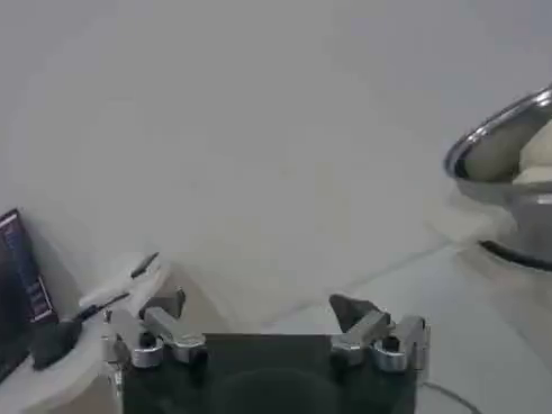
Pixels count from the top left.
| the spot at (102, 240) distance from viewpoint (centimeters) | 71.9 |
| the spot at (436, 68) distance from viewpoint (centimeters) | 61.0 |
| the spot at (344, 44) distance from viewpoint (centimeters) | 60.7 |
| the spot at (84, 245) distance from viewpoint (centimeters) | 72.3 |
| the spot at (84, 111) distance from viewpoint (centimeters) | 65.4 |
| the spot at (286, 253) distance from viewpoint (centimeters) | 71.0 |
